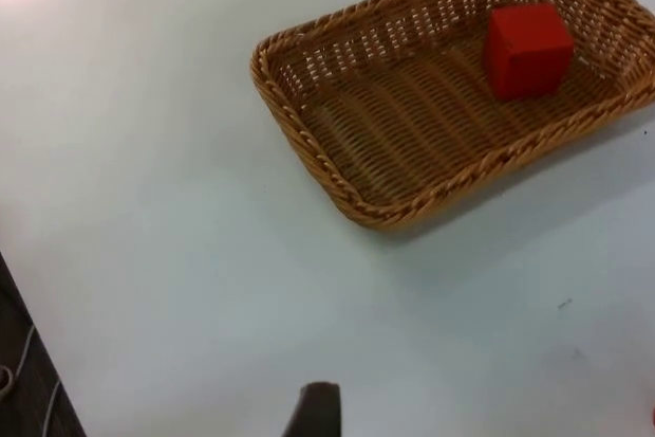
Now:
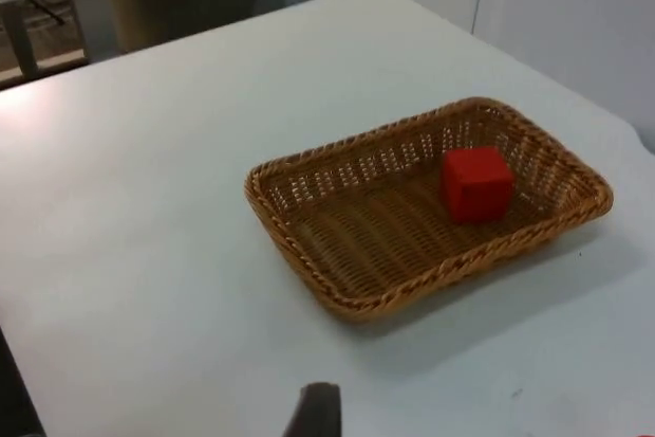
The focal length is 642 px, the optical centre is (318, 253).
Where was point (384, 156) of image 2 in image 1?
[416, 17]
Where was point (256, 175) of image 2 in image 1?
[263, 51]
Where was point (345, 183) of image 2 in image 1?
[370, 54]
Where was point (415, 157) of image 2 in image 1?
[454, 16]
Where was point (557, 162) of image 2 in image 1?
[625, 20]
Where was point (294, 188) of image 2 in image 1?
[309, 65]
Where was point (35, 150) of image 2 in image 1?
[14, 23]
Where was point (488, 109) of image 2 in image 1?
out of view
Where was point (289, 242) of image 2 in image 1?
[304, 138]
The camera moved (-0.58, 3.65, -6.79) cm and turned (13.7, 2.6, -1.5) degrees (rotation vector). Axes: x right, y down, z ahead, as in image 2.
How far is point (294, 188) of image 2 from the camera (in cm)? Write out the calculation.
In image 1: (309, 65)
Lens distortion: small
Without the rotation = (309, 65) rotated by (-13.7, -2.6, 1.5) degrees = (283, 223)
Disparity in y = 223 − 188 = 35 px
Pixels from centre = 223 − 253 = -30 px
Depth = (focal length × move down − pixels from centre × move ahead) ÷ disparity = (642 × 3.65 − (-30) × (-6.79)) ÷ 35 = (2343.3 − 203.7) ÷ 35 = 2139.6 ÷ 35 = 61.1 cm
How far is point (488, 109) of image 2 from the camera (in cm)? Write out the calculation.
In image 1: out of view, so can't triangulate
Estimated depth ≈ 65.7 cm
